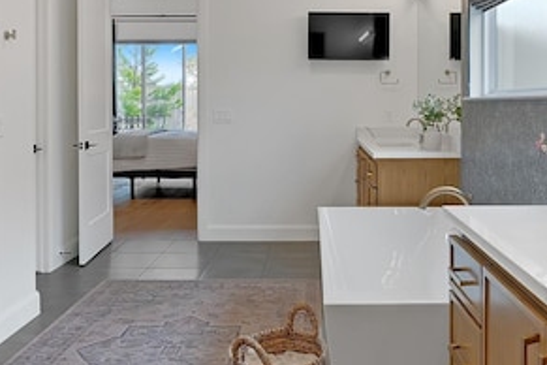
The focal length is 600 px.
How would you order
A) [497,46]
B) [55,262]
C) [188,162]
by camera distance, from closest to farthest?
1. [497,46]
2. [55,262]
3. [188,162]

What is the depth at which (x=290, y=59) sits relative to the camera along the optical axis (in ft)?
16.5

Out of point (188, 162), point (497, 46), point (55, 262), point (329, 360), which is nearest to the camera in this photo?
point (329, 360)

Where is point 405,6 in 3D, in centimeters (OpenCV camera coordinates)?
(112, -150, 490)

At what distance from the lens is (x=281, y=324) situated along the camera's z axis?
10.7ft

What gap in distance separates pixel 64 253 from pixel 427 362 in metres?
3.43

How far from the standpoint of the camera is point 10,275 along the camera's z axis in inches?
128

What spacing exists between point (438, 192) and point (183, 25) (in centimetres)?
793

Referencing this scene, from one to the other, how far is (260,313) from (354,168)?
1983mm

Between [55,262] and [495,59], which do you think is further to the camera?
[55,262]

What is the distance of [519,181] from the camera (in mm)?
2521

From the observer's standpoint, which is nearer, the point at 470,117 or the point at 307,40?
the point at 470,117

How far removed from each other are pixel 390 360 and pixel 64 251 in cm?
335

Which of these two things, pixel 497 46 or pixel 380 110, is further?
pixel 380 110

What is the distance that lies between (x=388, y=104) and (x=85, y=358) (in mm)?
3150

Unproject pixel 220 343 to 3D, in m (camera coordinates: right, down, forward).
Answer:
(-0.25, 0.77, 3.07)

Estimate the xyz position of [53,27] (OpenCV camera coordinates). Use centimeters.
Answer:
(-154, -111, 428)

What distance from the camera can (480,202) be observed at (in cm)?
308

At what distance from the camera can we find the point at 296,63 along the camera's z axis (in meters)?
5.04

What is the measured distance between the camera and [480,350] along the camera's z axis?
4.57 ft

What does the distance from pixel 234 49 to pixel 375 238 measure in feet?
8.74

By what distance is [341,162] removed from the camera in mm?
5104

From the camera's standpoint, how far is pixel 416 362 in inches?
76.4
